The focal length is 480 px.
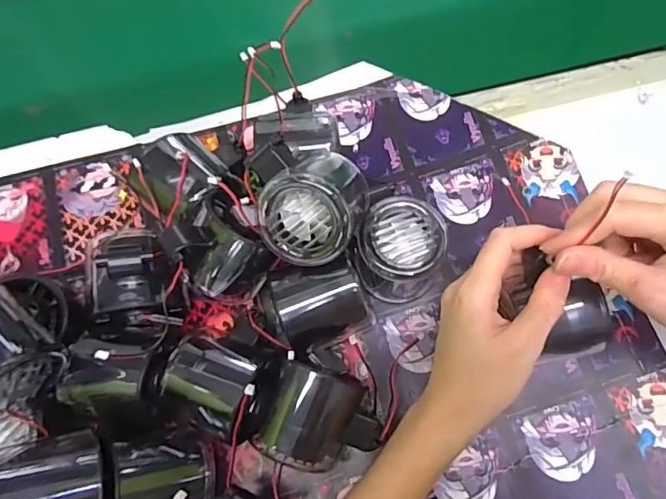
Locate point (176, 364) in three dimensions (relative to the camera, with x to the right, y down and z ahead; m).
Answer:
(-0.089, 0.068, 0.301)

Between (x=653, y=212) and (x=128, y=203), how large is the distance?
0.352m

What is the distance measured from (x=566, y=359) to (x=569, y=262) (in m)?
0.105

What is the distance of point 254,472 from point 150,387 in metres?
0.089

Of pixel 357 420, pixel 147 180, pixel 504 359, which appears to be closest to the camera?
pixel 504 359

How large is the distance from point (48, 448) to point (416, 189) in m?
0.280

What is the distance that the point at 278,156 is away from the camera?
288 millimetres

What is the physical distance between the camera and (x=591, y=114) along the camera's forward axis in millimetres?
363

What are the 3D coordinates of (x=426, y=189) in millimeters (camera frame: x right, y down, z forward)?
(73, -46, 358)

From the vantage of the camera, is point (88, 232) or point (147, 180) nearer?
point (147, 180)

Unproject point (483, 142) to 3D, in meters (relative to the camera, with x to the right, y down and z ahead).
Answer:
(0.118, -0.083, 0.357)

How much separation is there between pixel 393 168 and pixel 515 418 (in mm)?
199

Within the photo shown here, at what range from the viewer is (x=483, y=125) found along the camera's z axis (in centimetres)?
36.1

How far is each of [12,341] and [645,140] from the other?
0.435 metres

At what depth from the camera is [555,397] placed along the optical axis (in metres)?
0.300

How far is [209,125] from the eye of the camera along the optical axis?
0.404 meters

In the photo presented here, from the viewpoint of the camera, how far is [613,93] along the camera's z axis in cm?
35.8

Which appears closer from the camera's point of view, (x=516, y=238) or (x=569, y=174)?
(x=516, y=238)

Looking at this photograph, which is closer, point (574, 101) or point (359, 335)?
point (359, 335)

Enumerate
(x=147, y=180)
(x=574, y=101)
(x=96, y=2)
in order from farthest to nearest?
1. (x=96, y=2)
2. (x=574, y=101)
3. (x=147, y=180)

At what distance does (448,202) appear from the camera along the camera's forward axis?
0.352 m

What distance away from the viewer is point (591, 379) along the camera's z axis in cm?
29.6

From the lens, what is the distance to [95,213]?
0.388 m
